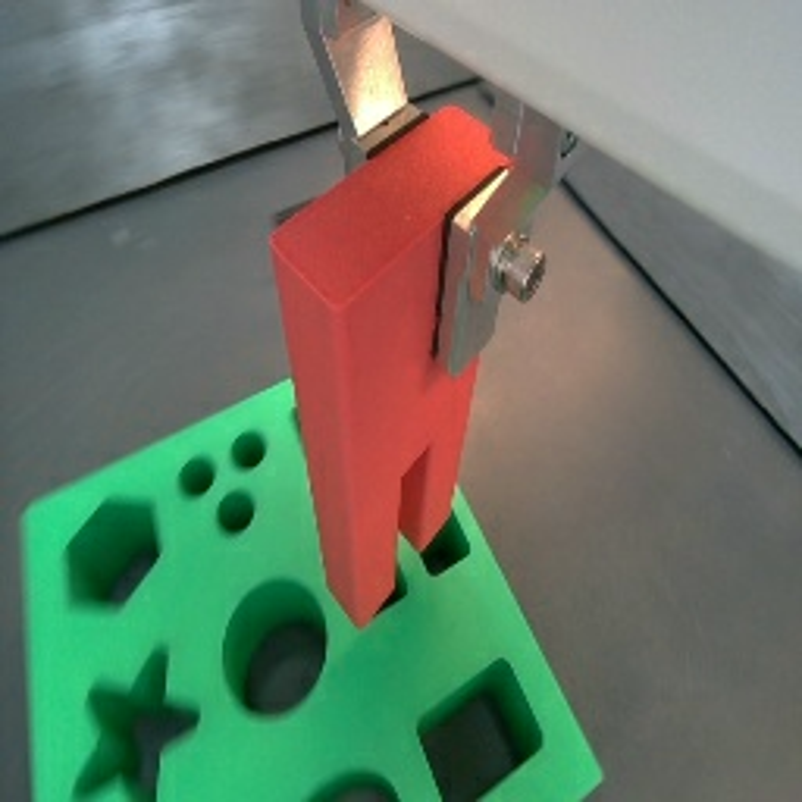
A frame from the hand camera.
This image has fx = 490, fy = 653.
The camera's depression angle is 53°.
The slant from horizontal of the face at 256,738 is 0°.
